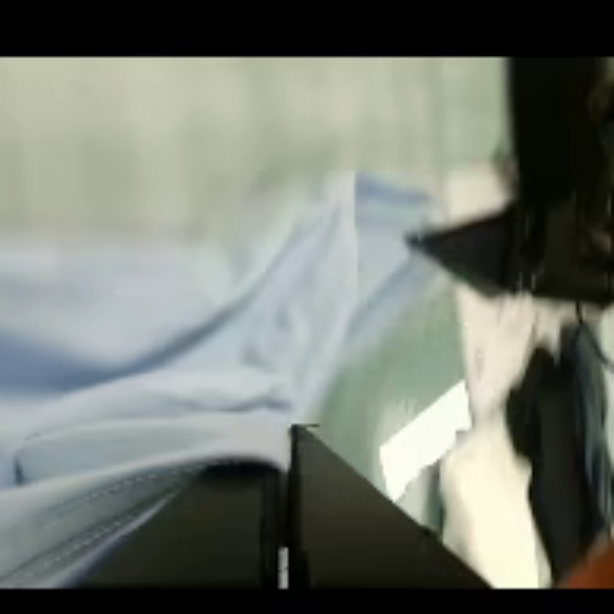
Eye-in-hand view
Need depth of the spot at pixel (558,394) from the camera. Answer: 1.083m
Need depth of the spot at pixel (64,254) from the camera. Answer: 0.393m
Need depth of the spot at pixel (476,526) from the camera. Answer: 0.791m
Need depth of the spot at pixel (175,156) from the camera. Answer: 0.464m
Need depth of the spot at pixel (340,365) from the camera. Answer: 0.618m
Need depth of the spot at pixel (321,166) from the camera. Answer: 0.604m
